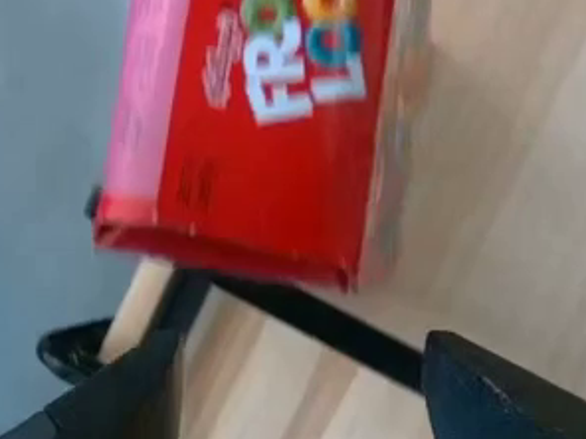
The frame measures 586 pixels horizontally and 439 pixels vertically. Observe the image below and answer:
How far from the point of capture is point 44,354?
354 millimetres

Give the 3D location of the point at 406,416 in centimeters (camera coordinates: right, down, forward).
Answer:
(6.1, 10.6, 34.4)

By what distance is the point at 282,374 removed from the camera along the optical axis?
0.36 meters

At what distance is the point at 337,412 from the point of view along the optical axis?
0.35 m

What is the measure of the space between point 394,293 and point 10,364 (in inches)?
52.88

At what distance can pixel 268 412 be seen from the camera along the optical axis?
0.36 m

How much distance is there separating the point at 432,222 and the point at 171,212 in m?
0.13

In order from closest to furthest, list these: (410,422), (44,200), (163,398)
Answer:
(163,398), (410,422), (44,200)

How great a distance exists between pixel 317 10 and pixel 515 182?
0.13 metres

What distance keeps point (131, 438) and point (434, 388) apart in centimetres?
5.1

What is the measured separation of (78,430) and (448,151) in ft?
0.52

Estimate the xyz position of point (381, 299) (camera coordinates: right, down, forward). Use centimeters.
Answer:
(2.7, 2.5, 20.4)

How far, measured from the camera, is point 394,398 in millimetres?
346

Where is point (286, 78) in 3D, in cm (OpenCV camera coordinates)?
(-0.1, -1.9, 8.6)

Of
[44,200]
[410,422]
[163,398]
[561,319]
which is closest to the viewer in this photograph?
[163,398]

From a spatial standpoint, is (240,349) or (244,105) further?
(240,349)

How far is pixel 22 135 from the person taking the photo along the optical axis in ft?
4.48

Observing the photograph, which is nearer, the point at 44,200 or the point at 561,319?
the point at 561,319

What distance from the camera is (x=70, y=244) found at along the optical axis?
1.33 m

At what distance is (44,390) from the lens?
4.338 ft

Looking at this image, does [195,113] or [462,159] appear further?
[462,159]

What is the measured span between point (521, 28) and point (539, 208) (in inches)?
2.14

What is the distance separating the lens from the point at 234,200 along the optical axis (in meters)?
0.09
